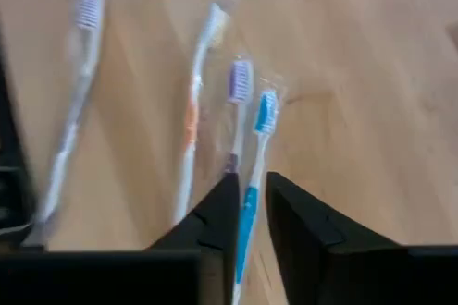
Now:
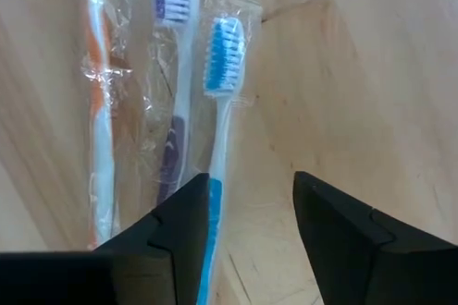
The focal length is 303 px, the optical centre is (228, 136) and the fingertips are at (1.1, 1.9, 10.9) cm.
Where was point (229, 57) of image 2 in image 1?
[269, 112]
